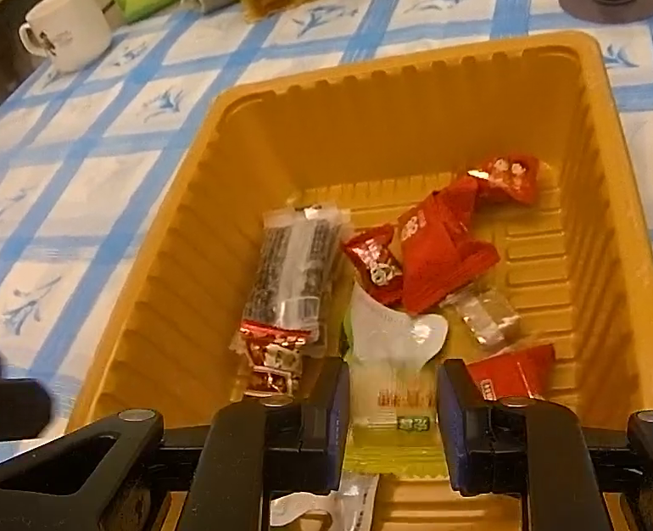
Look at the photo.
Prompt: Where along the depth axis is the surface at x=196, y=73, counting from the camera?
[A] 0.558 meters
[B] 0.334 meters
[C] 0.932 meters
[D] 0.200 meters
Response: [A] 0.558 meters

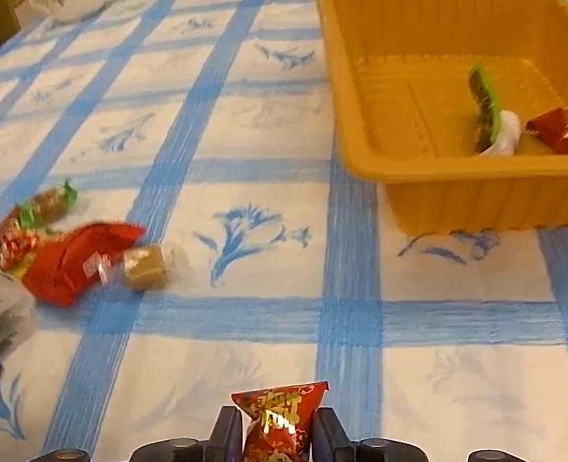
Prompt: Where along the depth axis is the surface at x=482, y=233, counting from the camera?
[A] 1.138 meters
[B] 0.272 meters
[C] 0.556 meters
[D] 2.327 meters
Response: [B] 0.272 meters

